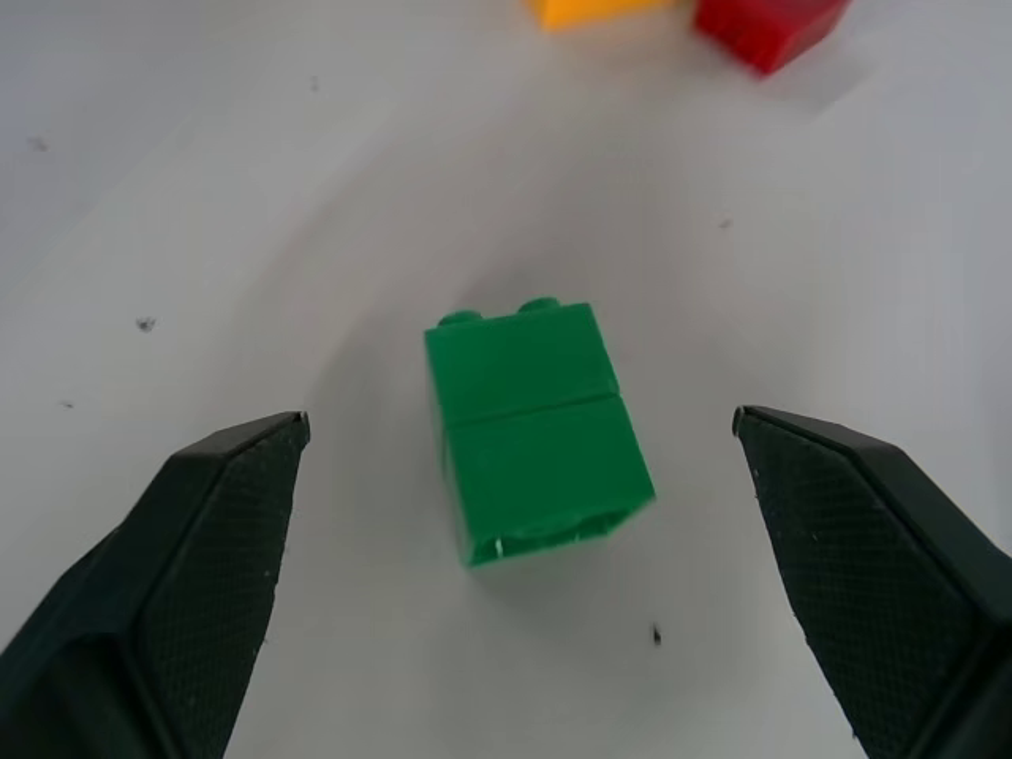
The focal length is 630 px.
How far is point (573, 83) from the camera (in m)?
0.183
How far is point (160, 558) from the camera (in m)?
0.061
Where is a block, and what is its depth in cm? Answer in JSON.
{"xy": [535, 429], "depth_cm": 10.7}
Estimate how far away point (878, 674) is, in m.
0.068
